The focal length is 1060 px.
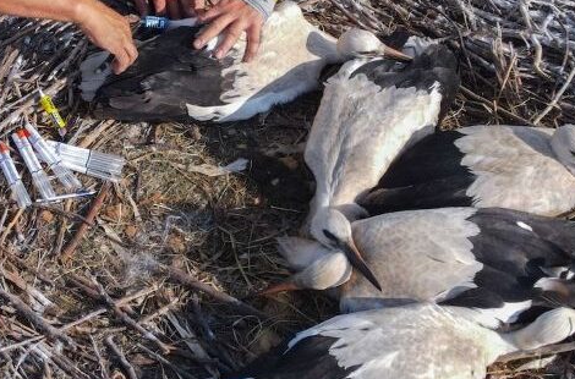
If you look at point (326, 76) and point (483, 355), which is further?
point (326, 76)

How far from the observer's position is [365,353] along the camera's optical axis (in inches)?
117

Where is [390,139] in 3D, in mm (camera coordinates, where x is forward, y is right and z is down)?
(3561, 347, -167)

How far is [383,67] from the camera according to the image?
367cm

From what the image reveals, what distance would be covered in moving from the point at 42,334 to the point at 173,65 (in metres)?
1.01

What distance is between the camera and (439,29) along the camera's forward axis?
411cm

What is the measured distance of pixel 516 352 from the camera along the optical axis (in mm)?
3245

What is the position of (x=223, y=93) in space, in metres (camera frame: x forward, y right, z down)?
(3.70, -0.22, -0.34)

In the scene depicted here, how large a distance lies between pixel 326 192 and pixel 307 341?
2.09 feet

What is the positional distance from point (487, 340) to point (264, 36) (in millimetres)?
1356

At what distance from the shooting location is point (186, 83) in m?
3.66

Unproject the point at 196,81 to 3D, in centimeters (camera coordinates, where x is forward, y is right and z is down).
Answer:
(367, -32, -38)

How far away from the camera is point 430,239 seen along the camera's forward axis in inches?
128

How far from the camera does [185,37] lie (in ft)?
12.3

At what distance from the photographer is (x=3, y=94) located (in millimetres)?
3717

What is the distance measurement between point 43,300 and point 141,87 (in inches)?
31.2

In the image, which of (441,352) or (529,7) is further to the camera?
(529,7)

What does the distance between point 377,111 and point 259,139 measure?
1.71 feet

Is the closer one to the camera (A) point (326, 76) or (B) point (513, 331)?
(B) point (513, 331)

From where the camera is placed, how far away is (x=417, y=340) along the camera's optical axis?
9.90ft

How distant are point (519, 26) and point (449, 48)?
275mm
